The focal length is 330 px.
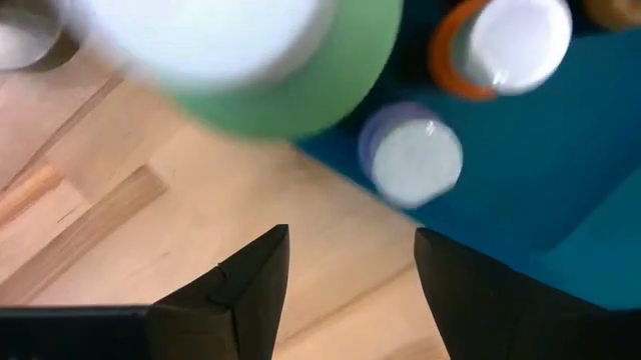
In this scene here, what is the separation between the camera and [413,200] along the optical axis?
10.3cm

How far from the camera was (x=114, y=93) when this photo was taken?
0.646 ft

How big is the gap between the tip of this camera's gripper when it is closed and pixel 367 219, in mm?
108

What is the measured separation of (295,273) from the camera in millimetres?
230

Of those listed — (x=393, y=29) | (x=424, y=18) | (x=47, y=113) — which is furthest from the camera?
(x=47, y=113)

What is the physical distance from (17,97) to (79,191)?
66mm

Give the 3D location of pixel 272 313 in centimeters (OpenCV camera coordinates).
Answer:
(-1.3, 3.4, 8.5)

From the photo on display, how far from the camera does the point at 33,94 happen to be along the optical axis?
0.199 metres

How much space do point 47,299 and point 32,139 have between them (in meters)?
0.126

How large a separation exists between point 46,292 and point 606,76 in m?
0.403

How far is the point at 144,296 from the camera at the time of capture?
241 millimetres

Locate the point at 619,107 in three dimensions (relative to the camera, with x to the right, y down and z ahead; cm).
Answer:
(17.3, -4.4, 18.7)

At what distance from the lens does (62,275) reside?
0.782 feet

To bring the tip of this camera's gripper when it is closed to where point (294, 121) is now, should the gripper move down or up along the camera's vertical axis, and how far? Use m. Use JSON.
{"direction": "up", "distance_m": 0.031}

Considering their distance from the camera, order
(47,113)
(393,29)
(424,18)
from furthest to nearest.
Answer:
(47,113), (424,18), (393,29)

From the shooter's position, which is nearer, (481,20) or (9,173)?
(481,20)

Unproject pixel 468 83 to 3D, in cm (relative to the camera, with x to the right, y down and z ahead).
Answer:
(4.8, -3.3, 10.7)

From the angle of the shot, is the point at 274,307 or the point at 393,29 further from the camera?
the point at 274,307

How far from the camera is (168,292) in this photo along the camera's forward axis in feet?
0.784

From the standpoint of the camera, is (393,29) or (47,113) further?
(47,113)

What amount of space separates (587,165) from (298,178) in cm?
17.9

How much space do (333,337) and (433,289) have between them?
0.585ft

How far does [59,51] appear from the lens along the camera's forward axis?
18.1cm

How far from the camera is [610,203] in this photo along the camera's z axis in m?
0.200

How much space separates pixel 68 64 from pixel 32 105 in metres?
0.038

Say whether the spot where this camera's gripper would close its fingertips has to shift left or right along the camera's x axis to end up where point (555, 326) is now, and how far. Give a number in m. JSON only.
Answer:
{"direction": "right", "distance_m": 0.026}

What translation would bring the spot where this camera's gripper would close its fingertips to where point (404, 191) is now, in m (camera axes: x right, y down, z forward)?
(0.015, -0.016, -0.008)
